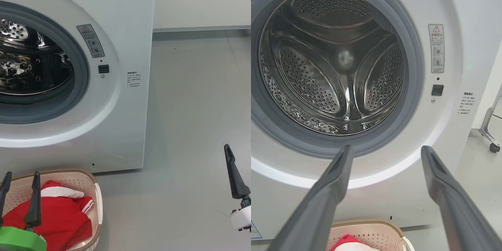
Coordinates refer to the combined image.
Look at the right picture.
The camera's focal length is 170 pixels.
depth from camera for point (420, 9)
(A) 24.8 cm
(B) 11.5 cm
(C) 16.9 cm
A
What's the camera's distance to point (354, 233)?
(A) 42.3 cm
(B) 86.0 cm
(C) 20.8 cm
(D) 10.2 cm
A
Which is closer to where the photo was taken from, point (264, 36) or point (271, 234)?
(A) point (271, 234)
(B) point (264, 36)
B
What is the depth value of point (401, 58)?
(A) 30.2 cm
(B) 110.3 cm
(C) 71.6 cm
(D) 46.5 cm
A
